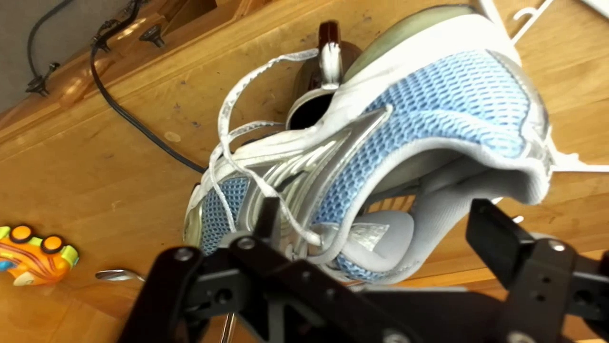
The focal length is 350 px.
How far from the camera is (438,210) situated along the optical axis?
0.643 feet

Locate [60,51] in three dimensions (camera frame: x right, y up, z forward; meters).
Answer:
(-0.820, 0.404, 1.162)

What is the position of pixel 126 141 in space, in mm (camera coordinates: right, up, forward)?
(-204, 36, 395)

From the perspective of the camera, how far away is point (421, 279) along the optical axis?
567mm

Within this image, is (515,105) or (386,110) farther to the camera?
(386,110)

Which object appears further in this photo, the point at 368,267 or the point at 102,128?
the point at 102,128

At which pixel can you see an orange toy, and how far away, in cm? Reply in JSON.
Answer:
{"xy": [40, 257], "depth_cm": 53.0}

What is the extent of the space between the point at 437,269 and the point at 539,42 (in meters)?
0.37

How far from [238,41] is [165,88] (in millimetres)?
93

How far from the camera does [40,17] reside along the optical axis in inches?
42.96

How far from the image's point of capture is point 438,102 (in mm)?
157

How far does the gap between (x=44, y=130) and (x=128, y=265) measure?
0.29 meters

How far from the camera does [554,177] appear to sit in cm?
39.0

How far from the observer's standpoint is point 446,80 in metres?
0.16

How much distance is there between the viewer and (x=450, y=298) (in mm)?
93

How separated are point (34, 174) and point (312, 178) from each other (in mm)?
441

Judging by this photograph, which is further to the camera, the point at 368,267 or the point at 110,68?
the point at 110,68

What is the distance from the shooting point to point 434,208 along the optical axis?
19.8 centimetres
